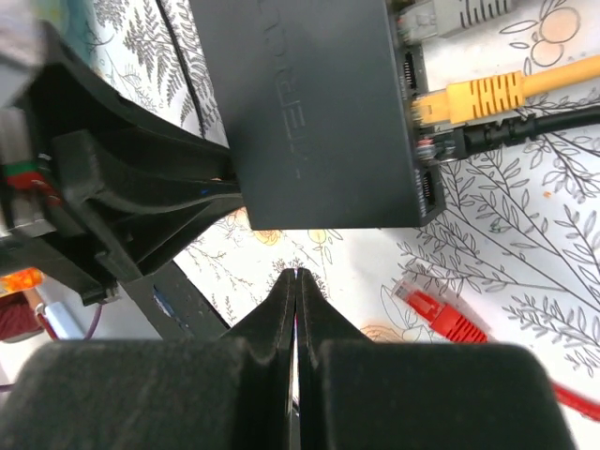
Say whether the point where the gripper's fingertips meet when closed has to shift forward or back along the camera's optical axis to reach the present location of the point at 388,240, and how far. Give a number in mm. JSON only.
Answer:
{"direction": "forward", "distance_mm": 28}

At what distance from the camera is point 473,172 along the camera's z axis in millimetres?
141

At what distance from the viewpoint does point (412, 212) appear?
0.136 metres

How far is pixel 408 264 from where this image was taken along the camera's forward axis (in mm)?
174

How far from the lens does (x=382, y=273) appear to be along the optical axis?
0.609 ft

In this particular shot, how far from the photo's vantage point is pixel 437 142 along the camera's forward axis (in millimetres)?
129

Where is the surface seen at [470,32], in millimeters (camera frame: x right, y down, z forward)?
(59, -68, 127)

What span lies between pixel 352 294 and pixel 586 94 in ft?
0.439

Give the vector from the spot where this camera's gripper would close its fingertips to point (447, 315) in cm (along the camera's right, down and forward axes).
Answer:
(6.6, 1.9, 1.2)

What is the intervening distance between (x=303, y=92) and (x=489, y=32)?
6.9cm

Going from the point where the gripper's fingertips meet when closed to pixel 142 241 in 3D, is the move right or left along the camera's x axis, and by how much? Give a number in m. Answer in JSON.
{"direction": "left", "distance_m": 0.074}

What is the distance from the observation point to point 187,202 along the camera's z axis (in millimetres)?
163

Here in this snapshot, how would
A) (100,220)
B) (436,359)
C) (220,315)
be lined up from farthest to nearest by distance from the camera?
(220,315) > (100,220) > (436,359)

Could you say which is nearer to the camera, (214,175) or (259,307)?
(259,307)

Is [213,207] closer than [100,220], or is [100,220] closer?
[100,220]

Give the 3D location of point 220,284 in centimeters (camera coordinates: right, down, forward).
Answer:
(-6.3, 4.4, 29.3)

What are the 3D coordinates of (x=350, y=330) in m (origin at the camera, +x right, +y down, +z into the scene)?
(0.012, 0.023, 0.085)

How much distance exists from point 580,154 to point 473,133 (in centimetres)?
3.3

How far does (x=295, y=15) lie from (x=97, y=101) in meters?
0.080

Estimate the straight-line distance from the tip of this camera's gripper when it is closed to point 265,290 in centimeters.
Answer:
11.1

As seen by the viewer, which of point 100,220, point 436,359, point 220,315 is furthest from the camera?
point 220,315

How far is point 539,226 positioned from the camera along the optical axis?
13.3 cm

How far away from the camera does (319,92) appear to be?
145mm

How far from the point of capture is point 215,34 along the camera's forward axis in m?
0.166

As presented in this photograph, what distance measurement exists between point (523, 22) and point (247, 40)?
0.103 m

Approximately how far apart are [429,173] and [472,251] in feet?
0.132

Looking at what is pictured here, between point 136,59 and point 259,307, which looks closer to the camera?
point 259,307
